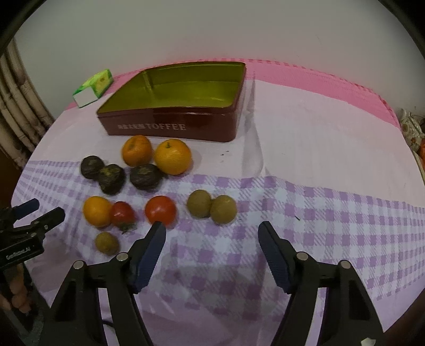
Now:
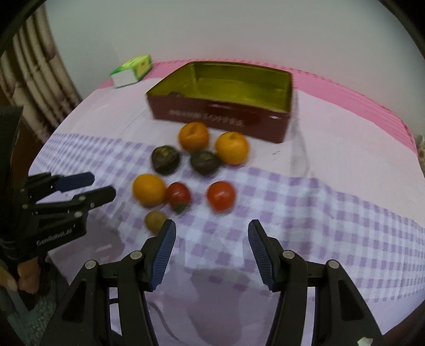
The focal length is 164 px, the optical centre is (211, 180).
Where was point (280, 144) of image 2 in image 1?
[230, 143]
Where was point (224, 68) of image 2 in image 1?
[175, 71]
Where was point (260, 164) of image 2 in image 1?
[206, 169]
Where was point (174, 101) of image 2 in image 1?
[119, 116]
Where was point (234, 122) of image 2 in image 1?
[180, 127]
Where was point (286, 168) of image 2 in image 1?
[237, 169]
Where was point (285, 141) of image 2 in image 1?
[236, 138]
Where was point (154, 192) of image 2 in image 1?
[102, 213]
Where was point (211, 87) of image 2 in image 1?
[163, 93]
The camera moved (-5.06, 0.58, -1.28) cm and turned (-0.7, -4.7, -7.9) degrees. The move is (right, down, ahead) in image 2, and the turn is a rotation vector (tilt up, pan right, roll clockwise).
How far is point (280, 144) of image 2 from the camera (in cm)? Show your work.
Match in image 1: (230, 143)
Lens distortion: too large to triangulate
Depth by eye ≈ 21.5 cm
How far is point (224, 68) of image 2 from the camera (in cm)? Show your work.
Match in image 1: (175, 71)
Lens distortion: too large to triangulate
Depth by eye ≈ 30.7 cm
